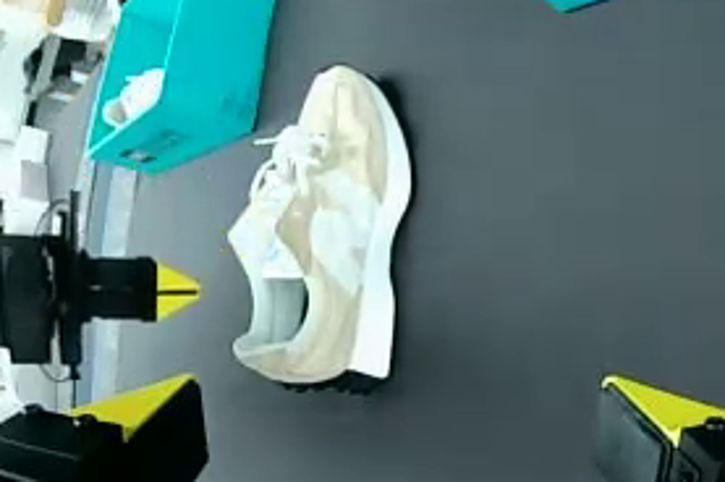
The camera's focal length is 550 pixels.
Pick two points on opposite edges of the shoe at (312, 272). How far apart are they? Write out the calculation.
Actual size ≈ 27.6 cm
Edge pixels: (301, 385), (335, 67)
Size in the image = sqrt((335 - 301)^2 + (385 - 67)^2) = 320 px
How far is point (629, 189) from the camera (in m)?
0.336
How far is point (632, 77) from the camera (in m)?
0.349
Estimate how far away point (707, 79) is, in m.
0.309
